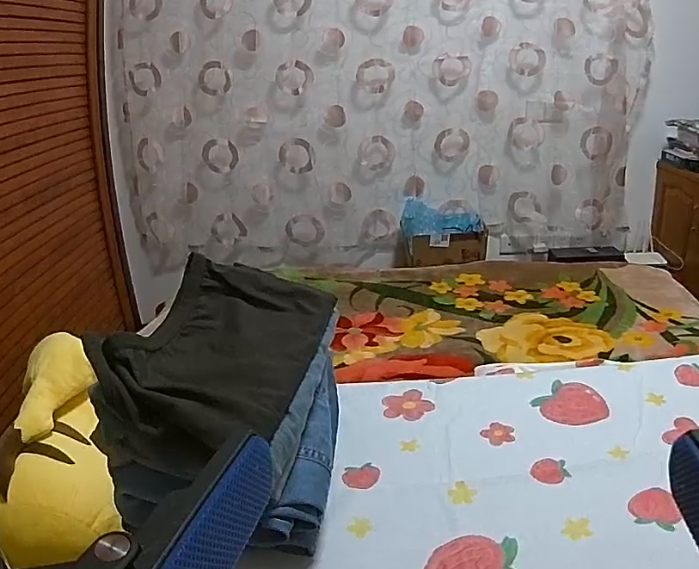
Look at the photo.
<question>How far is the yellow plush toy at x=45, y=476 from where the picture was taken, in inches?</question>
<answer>20.9 inches</answer>
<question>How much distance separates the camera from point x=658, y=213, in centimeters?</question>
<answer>207.6 centimeters</answer>
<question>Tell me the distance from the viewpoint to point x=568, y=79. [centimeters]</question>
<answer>192.6 centimeters</answer>
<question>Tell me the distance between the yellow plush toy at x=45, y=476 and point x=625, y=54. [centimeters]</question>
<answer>231.0 centimeters</answer>
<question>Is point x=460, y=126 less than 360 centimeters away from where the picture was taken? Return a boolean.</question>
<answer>True</answer>
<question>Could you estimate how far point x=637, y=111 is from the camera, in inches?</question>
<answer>76.8 inches</answer>
